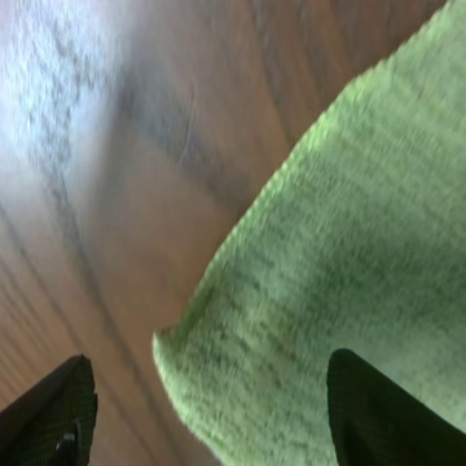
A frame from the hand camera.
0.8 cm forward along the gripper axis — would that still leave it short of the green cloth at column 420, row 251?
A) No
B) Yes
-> B
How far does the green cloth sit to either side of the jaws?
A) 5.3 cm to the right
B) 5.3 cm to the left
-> A
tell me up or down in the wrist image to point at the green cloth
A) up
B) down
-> A
